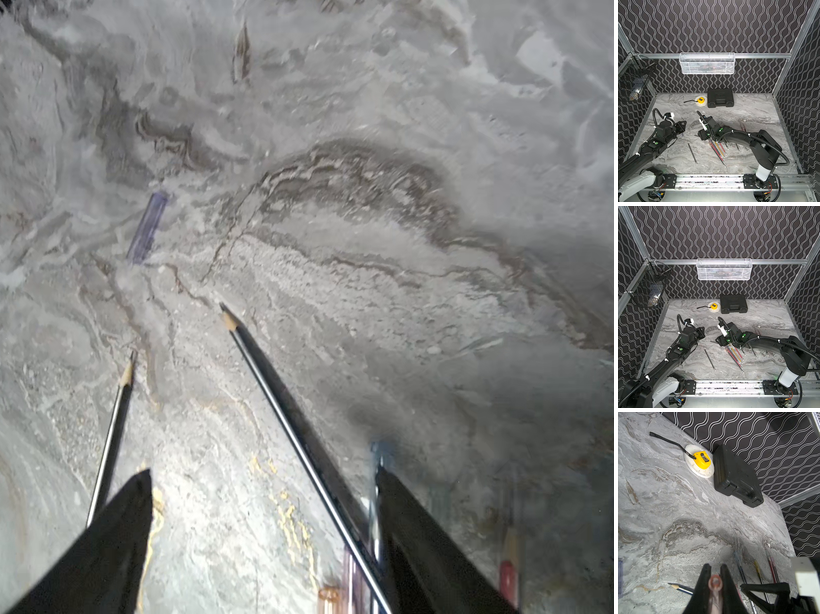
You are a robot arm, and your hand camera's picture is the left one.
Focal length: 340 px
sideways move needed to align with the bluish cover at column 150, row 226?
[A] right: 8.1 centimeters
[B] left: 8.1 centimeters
B

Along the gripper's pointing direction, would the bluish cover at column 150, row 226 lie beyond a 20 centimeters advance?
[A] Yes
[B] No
B

